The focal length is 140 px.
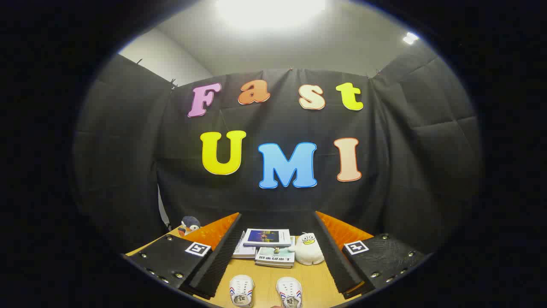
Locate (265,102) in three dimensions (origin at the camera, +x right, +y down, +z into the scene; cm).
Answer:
(-8.9, -45.1, 90.1)

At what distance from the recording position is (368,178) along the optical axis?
79.6 centimetres

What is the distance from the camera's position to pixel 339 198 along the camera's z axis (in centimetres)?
81.1

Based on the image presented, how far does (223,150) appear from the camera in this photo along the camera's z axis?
2.949ft

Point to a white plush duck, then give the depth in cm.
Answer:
(308, 249), 46.5 cm

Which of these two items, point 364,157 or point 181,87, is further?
point 181,87

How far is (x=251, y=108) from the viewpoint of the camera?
35.58 inches

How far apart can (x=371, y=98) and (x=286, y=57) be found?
180.3 cm

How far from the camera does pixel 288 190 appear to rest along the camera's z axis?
2.777ft

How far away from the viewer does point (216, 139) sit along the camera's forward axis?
0.909 meters

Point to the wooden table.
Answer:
(314,280)

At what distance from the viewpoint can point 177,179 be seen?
0.920 m

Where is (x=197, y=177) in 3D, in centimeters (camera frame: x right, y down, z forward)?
(-59.4, 15.0, 90.5)

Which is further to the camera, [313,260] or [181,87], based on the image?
[181,87]

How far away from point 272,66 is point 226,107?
1.843m

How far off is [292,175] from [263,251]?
527mm

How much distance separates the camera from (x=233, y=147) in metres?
0.893

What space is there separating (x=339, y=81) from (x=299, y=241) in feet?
4.116

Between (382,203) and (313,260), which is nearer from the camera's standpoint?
(313,260)
